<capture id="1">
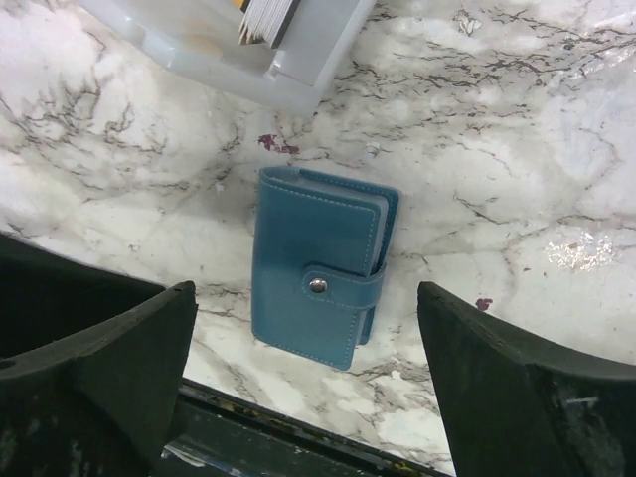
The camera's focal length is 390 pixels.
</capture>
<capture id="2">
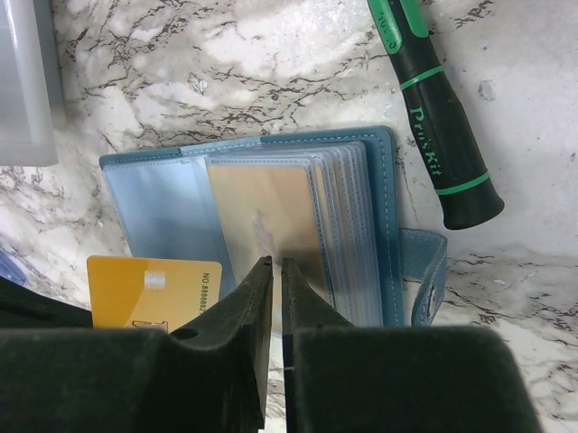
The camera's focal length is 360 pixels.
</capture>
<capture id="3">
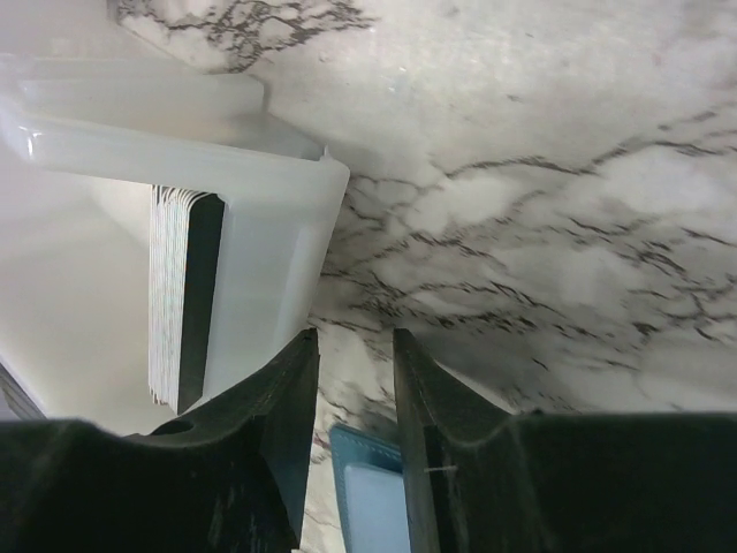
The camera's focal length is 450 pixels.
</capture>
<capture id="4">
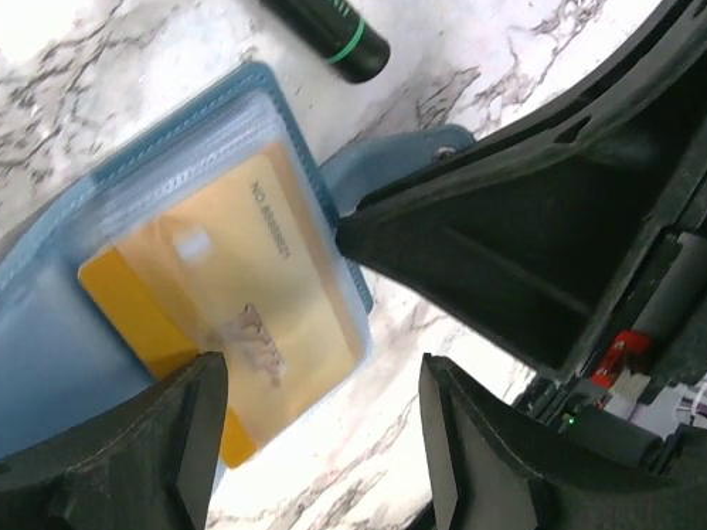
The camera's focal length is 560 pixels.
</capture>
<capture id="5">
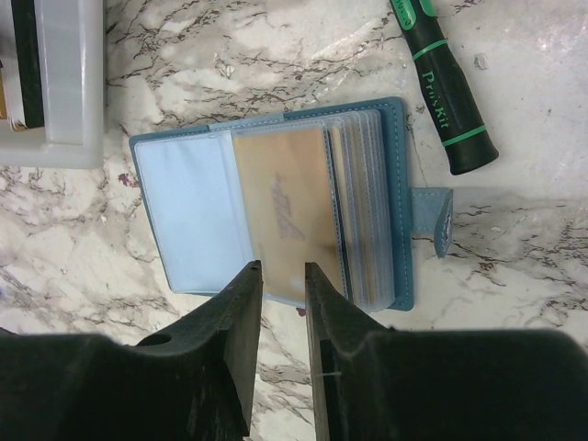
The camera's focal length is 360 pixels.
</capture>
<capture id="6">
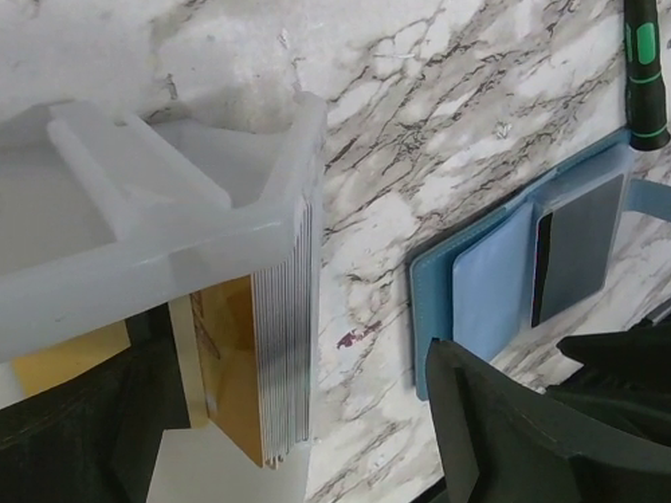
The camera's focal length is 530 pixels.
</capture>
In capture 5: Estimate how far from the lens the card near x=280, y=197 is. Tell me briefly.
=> 171 mm, roughly.
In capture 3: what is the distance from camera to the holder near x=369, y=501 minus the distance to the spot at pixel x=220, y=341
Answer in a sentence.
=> Depth difference is 22 mm.
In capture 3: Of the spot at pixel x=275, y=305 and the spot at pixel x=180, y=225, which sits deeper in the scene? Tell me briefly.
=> The spot at pixel x=275, y=305, by depth.
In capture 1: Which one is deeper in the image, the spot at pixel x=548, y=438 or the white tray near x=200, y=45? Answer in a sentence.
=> The white tray near x=200, y=45 lies farther out.
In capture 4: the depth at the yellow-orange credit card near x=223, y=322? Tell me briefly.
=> Estimated at 149 mm.
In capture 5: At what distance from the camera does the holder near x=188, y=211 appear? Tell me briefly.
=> Estimated at 207 mm.
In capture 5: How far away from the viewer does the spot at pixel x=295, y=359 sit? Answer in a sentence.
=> The depth is 234 mm.
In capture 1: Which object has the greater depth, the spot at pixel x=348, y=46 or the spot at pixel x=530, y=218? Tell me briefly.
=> Looks like the spot at pixel x=530, y=218.
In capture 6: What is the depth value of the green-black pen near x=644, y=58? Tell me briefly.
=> Depth: 250 mm.
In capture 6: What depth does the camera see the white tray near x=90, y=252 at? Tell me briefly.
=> About 71 mm from the camera.
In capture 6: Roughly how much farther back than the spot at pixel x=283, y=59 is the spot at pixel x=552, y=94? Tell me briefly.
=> Looks like 83 mm.
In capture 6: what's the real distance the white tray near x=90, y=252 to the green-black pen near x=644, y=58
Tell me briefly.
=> Somewhere around 267 mm.
